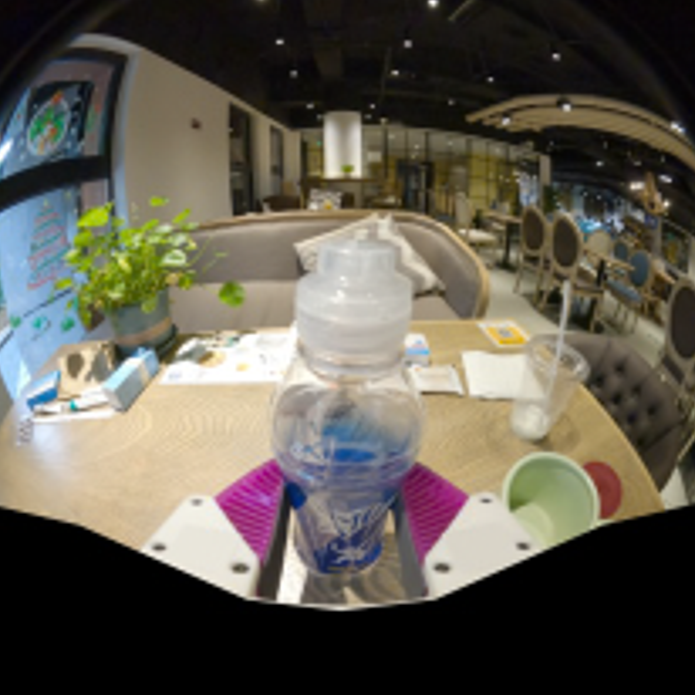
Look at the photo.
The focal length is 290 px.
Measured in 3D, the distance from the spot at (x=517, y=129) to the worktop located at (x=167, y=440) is 707 centimetres.
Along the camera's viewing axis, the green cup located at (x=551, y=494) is 20 centimetres out.
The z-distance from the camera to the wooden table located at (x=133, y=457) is 27 centimetres.
